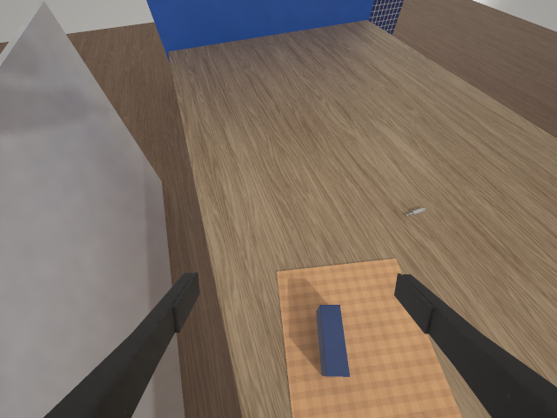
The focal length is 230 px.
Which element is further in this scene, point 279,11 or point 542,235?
point 279,11

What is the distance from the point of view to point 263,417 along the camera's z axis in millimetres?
344

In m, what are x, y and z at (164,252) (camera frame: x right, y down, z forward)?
(-0.621, 0.234, 1.255)

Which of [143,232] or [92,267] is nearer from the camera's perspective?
[92,267]

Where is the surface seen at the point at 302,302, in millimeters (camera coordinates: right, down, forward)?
(45, 175, 432)

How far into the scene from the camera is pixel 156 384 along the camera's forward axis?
0.794 metres

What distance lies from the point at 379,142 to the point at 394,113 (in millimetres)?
164

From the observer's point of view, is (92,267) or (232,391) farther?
(232,391)

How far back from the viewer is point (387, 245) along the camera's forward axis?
49.8 cm

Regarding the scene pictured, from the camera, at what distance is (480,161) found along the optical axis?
0.635 m

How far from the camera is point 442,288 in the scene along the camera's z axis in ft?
1.462

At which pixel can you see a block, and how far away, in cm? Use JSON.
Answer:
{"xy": [332, 341], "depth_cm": 34.9}

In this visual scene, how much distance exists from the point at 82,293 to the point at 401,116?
3.447ft

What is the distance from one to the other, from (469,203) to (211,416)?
1.175m

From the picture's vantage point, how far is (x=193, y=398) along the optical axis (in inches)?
37.72

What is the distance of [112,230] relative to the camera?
0.815m

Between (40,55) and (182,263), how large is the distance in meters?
0.986

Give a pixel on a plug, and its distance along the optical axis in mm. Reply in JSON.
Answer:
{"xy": [416, 212], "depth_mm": 535}

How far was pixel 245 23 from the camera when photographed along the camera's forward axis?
106.2cm
